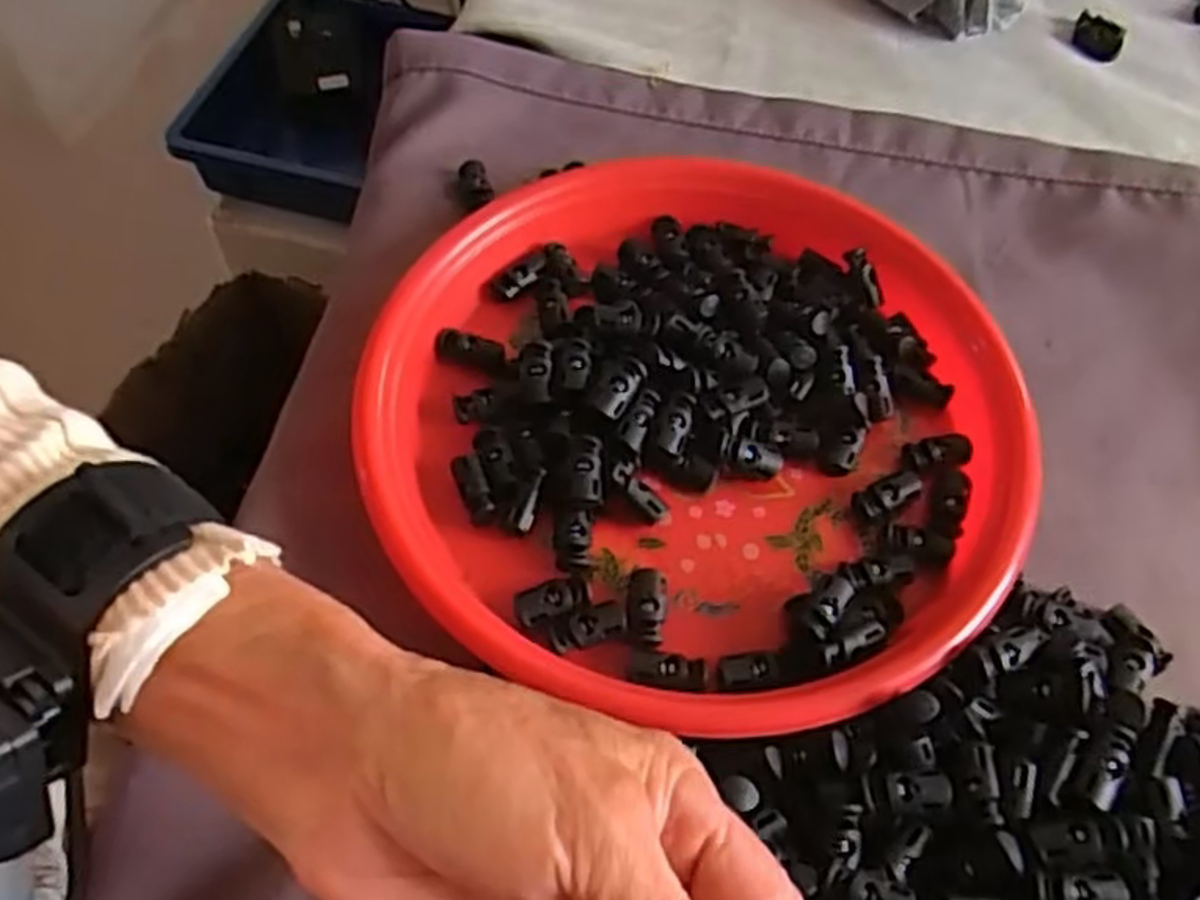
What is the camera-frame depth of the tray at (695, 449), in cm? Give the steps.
Edges: (350, 445), (1040, 445)
Physical size across the line of sight: about 27.5 cm
Apparent size = 1040 - 350 = 690 px
Focal length: about 1000 px
Distance = focal length * physical size / apparent size = 1000 * 27.5 / 690 = 39.9 cm
